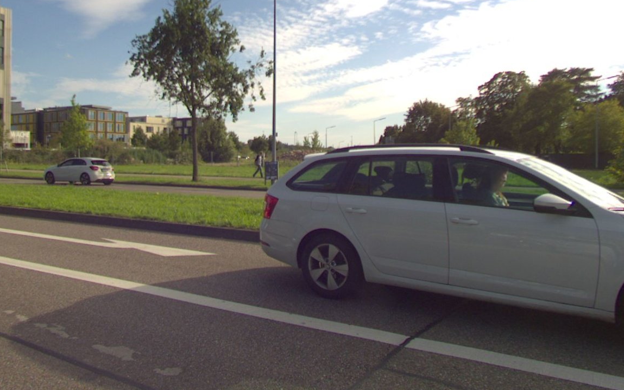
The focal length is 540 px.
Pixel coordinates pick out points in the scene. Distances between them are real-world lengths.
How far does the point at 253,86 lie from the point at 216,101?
224 cm

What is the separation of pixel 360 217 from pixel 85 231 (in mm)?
6321

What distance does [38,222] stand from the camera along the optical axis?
10864 mm

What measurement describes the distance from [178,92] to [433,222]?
27.0 metres

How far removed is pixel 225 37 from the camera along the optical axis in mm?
27958

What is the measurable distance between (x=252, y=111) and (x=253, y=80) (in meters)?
1.86

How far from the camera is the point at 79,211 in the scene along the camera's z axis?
436 inches

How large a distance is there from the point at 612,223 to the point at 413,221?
1.43 meters

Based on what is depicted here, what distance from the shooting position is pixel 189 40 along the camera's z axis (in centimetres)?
2643

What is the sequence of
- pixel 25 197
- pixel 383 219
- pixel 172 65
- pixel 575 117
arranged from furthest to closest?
pixel 575 117 > pixel 172 65 > pixel 25 197 > pixel 383 219

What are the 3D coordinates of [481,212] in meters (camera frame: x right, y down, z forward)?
(1.35, 0.12, 4.70)

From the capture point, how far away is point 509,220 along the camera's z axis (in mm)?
4592

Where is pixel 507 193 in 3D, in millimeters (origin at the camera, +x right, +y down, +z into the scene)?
(1551, -24, 4668)

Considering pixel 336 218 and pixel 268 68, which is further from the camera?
pixel 268 68

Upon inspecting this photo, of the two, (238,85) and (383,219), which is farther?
(238,85)

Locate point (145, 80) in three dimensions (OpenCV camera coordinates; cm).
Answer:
(-948, -632, 2957)

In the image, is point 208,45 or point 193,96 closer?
point 208,45

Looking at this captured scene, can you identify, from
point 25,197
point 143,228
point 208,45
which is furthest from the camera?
point 208,45

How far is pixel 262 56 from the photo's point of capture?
28.7 metres

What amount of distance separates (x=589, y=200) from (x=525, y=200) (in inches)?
31.1

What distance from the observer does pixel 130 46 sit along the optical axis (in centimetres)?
2697

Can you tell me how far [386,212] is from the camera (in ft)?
16.7

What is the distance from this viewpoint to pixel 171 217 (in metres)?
9.88
